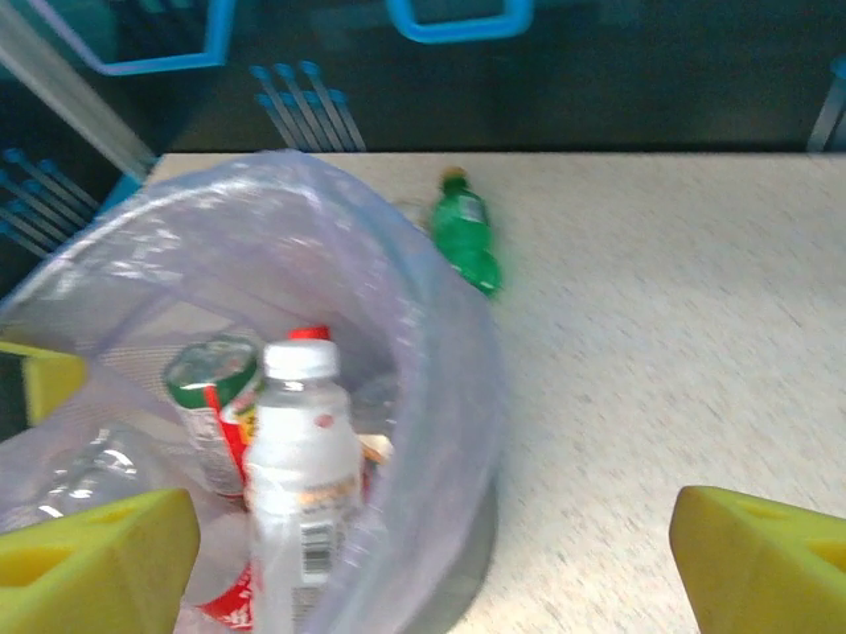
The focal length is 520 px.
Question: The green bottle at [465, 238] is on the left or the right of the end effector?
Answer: right

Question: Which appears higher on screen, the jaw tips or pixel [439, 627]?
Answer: the jaw tips

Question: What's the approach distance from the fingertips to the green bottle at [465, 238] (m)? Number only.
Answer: 0.411

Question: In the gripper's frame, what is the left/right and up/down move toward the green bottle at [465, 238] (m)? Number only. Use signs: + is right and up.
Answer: 0.036, -0.075

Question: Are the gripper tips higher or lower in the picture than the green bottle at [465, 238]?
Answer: lower

